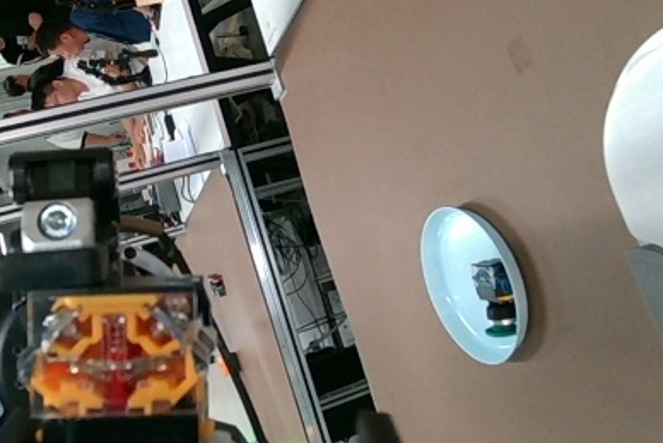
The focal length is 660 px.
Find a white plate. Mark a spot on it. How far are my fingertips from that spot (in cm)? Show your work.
Where the fingertips would meet: at (206, 438), depth ≈ 16.4 cm
White plate: at (460, 238), depth ≈ 76.7 cm
Ahead = object depth − fingertip depth = 76.7 − 16.4 = 60.3 cm
Right of the fingertips ≈ 25.4 cm
Down from the fingertips ≈ -1.2 cm
Straight-line distance = √(ahead² + right² + down²) = √(60.3² + 25.4² + (-1.2)²) = 65.4 cm
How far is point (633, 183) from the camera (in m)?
0.315
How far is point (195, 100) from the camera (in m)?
1.267
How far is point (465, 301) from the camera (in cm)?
78.8
